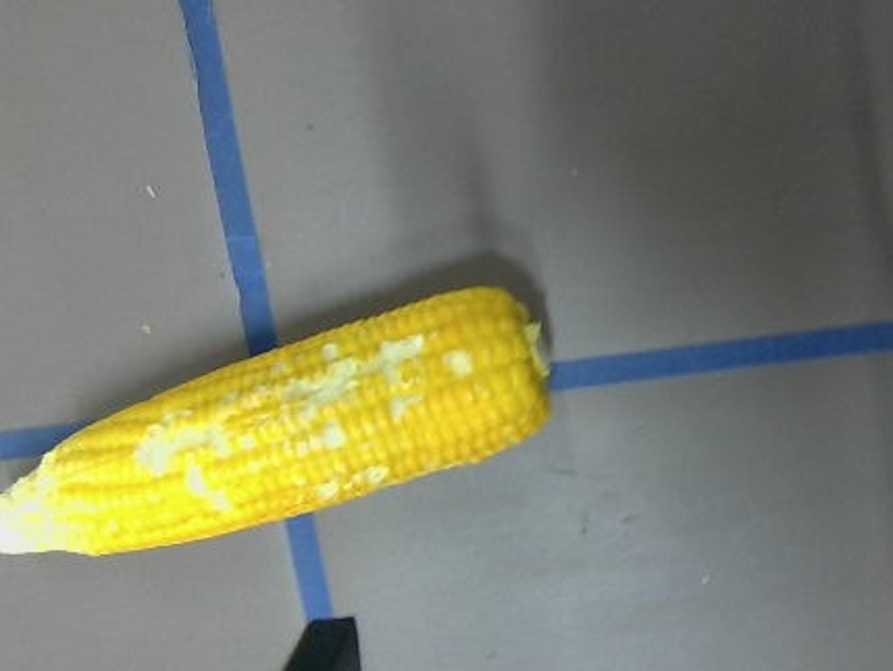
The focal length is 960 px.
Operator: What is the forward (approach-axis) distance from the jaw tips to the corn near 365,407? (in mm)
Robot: I'd say 108 mm.
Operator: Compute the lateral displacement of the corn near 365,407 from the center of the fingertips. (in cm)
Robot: That's 7.0 cm left.
